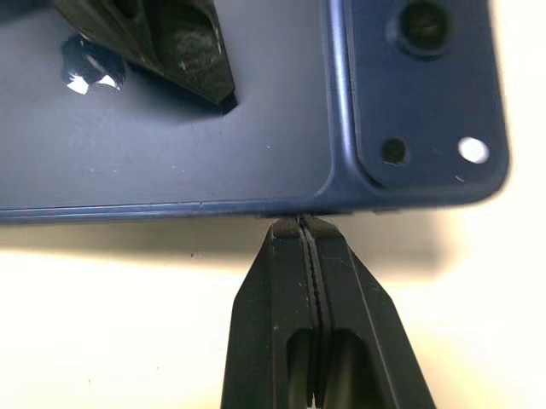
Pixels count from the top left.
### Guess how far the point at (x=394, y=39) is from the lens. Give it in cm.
7.8

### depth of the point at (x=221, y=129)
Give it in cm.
9.0

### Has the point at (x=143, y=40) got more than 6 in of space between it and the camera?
no

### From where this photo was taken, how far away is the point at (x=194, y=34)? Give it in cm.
8.7

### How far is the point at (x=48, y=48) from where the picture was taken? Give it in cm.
10.3

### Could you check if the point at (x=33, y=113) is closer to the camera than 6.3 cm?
no

